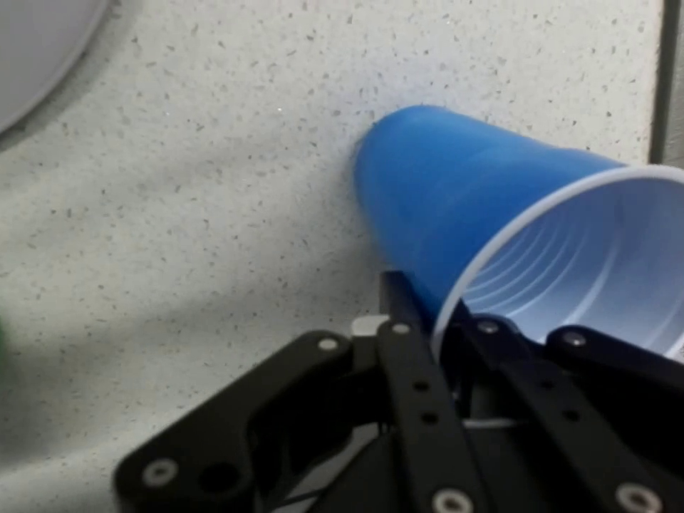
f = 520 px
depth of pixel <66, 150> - 21.1 centimeters
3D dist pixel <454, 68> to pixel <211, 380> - 20.3 centimeters
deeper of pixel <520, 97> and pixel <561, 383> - pixel <520, 97>
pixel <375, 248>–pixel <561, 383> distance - 17.1 centimeters
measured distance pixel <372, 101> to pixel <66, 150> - 13.1 centimeters
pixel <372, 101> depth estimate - 22.7 centimeters
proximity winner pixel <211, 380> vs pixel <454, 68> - pixel <454, 68>
